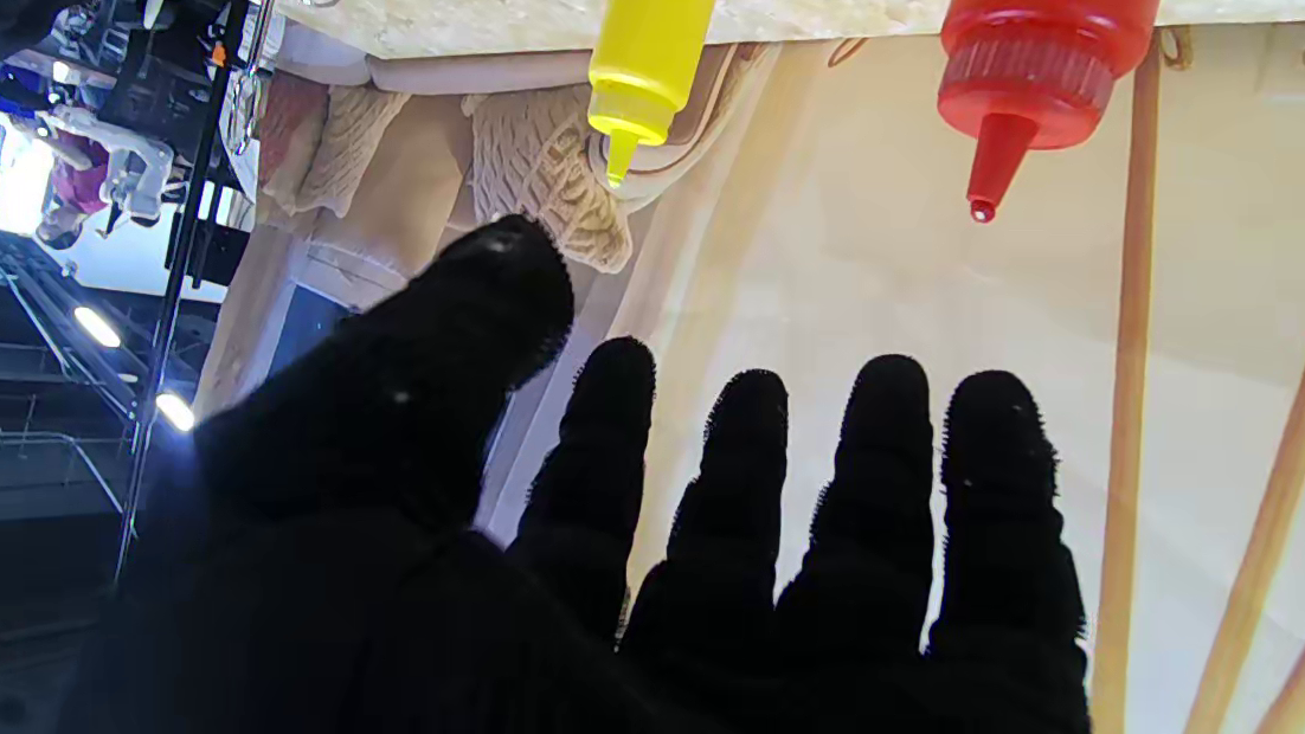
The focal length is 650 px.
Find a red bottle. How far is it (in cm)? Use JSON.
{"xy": [1047, 12], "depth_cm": 14.6}
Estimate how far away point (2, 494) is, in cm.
374.7
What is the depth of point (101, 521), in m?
3.947
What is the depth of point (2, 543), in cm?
350.6
